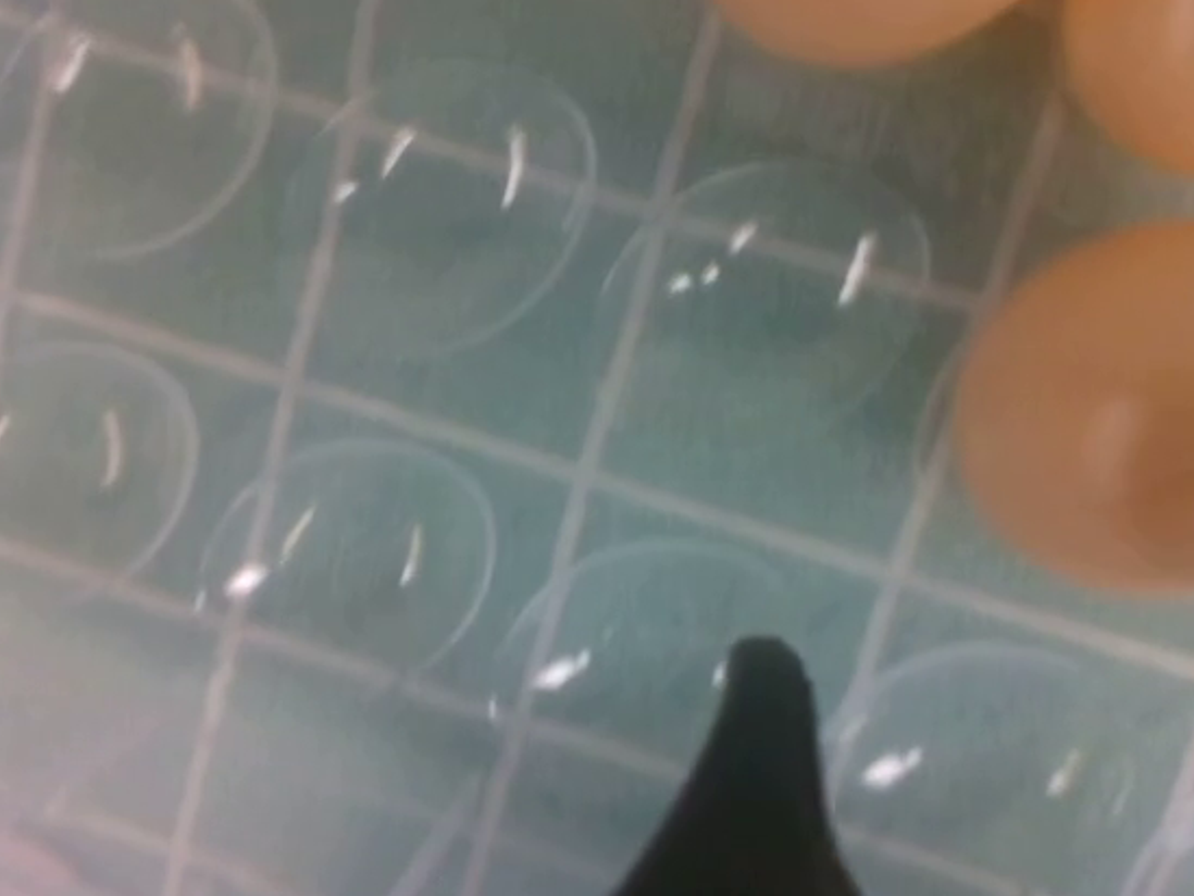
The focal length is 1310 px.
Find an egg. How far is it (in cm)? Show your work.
Location: (1155, 414)
Endpoints: (1154, 225), (1154, 590)
Size in pixels = 590 - 225 = 365 px
Physical size ≈ 4.3 cm
Depth = focal length × physical size / size in pixels = 1310 × 4.3 / 365 = 15.4 cm
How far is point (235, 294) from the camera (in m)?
0.204
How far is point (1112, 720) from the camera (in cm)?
19.1
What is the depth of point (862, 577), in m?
0.194
